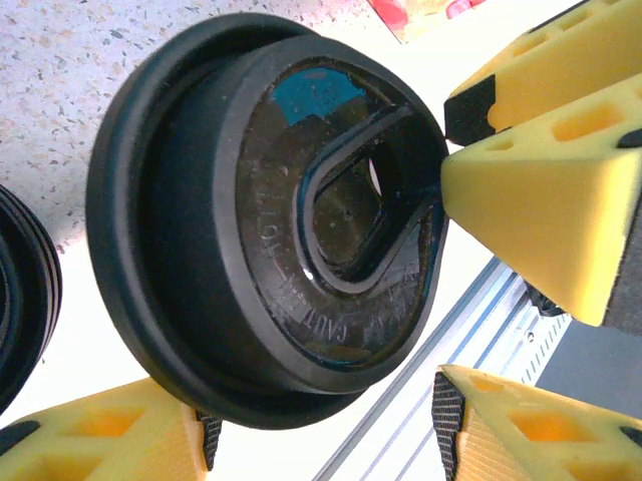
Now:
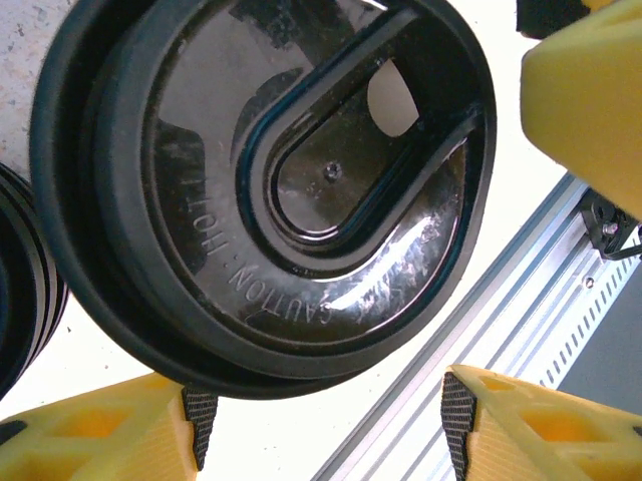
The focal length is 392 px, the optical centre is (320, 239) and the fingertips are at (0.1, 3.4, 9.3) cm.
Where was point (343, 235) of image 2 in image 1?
[352, 268]
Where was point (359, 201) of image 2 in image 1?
[362, 243]
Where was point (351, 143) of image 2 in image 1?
[359, 196]
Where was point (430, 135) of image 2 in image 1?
[406, 202]
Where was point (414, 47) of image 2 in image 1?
[399, 136]
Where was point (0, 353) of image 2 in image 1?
[7, 363]
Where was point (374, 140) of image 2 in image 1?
[375, 195]
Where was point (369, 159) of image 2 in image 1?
[369, 211]
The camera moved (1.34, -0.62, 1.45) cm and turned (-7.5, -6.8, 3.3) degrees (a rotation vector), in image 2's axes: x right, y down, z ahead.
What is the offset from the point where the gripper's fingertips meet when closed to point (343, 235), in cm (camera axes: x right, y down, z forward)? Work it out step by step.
In image 1: (352, 268)
Lens distortion: small
Corrected for the turn = (352, 268) rotated by (7.5, 6.8, -3.3) degrees = (400, 213)
Parallax in x = 400 − 343 = 57 px
Pixels from centre = 400 − 320 = 80 px
Depth = (focal length × move right − pixels from centre × move ahead) ÷ parallax = (392 × 1.34 − 80 × 1.45) ÷ 57 = (525.28 − 116) ÷ 57 = 409.28 ÷ 57 = 7.2 cm
Right of the camera = (x − centre x) × depth ÷ focal length = (343 − 320) × 7.2 ÷ 392 = 0.4 cm
Down from the camera = (y − centre y) × depth ÷ focal length = (235 − 239) × 7.2 ÷ 392 = -0.1 cm
Offset = (right, down, depth) − fingertips = (0.4, -0.1, 7.2) − (0.1, 3.4, 9.3) = (0.3, -3.5, -2.1) cm
Would the fingertips close on that exact spot? no
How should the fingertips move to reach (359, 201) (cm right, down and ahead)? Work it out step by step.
In image 1: (362, 243)
Lens distortion: small
Corrected for the turn = (362, 243) rotated by (7.5, 6.8, -3.3) degrees = (409, 187)
Parallax in x = 409 − 359 = 50 px
Pixels from centre = 409 − 320 = 89 px
Depth = (focal length × move right − pixels from centre × move ahead) ÷ parallax = (392 × 1.34 − 89 × 1.45) ÷ 50 = (525.28 − 129.05) ÷ 50 = 396.23 ÷ 50 = 7.9 cm
Right of the camera = (x − centre x) × depth ÷ focal length = (359 − 320) × 7.9 ÷ 392 = 0.8 cm
Down from the camera = (y − centre y) × depth ÷ focal length = (201 − 239) × 7.9 ÷ 392 = -0.8 cm
Offset = (right, down, depth) − fingertips = (0.8, -0.8, 7.9) − (0.1, 3.4, 9.3) = (0.7, -4.2, -1.4) cm
Would the fingertips close on that exact spot? no
